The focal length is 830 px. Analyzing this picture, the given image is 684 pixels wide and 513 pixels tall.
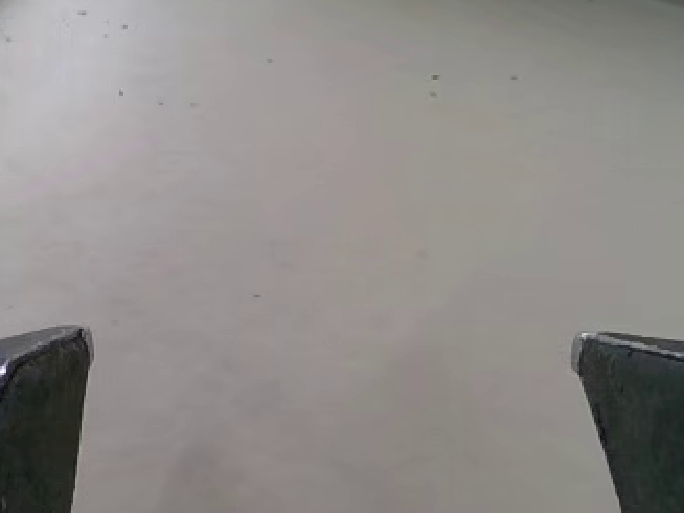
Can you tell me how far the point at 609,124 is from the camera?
0.707ft

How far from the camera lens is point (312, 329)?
15.6 cm

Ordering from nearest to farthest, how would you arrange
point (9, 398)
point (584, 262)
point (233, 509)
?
1. point (9, 398)
2. point (233, 509)
3. point (584, 262)

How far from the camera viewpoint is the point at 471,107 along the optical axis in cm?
21.5

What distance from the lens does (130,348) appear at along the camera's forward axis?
0.150 m

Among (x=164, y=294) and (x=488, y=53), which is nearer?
(x=164, y=294)

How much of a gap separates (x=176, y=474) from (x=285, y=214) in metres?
0.068

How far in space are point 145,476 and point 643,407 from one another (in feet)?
0.257

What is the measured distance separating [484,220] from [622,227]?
3.1 centimetres

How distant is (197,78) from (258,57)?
0.018 m

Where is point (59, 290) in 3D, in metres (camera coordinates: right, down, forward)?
(-0.055, 0.006, 0.158)

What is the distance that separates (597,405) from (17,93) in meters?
0.159

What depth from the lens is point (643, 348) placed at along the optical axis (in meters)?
0.093

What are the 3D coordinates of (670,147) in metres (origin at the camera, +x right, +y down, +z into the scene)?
(0.080, -0.026, 0.211)

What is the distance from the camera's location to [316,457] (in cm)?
13.5

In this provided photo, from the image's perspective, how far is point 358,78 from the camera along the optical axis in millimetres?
220

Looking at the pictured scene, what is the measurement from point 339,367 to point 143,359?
0.036 m

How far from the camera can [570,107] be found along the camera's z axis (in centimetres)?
21.9

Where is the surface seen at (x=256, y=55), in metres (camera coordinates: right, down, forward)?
(-0.023, -0.053, 0.222)

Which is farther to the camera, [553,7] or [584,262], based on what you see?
[553,7]

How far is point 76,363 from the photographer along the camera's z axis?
9.6 cm

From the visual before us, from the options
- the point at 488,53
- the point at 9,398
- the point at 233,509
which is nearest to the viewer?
the point at 9,398
